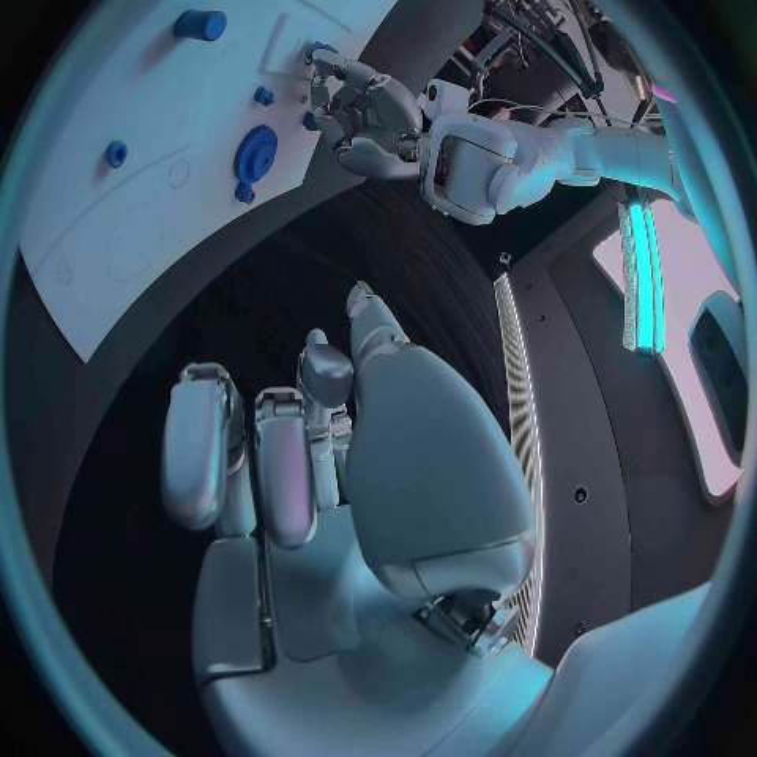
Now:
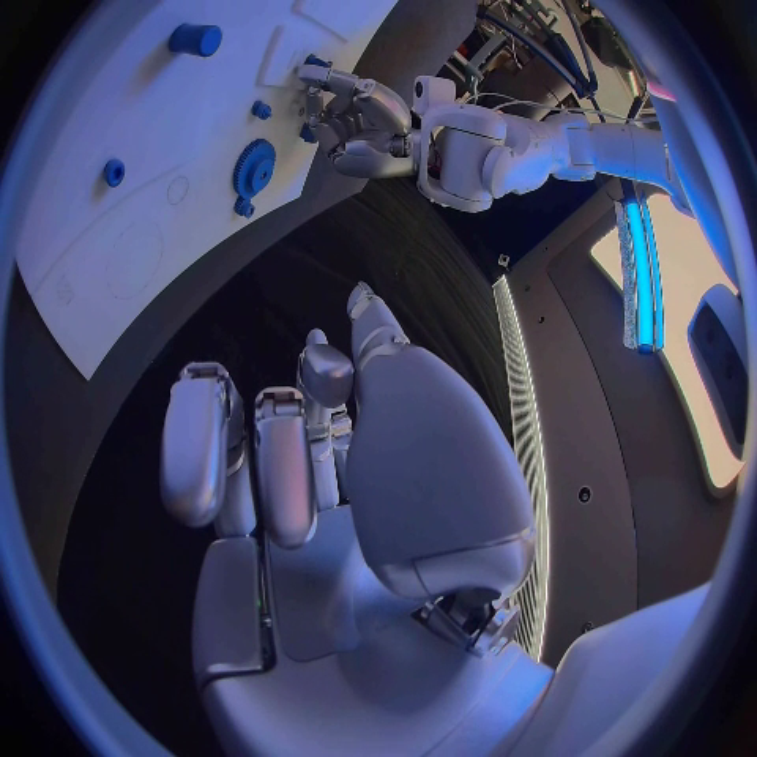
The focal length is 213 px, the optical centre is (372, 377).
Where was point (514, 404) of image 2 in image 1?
[513, 404]
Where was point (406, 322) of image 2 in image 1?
[406, 318]
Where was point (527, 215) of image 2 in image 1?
[530, 214]
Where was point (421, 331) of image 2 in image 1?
[421, 327]
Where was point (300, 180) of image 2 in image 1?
[302, 168]
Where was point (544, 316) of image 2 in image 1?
[545, 315]
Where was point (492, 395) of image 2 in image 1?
[492, 394]
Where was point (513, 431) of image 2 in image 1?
[511, 431]
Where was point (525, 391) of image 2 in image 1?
[524, 390]
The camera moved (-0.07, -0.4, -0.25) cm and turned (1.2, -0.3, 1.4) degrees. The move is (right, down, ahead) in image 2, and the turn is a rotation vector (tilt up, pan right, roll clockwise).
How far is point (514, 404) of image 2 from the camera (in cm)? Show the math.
Match in image 1: (513, 404)
Lens distortion: too large to triangulate
Depth: about 146.1 cm
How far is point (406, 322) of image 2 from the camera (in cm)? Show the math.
Match in image 1: (406, 318)
Lens distortion: too large to triangulate
Depth: about 93.4 cm
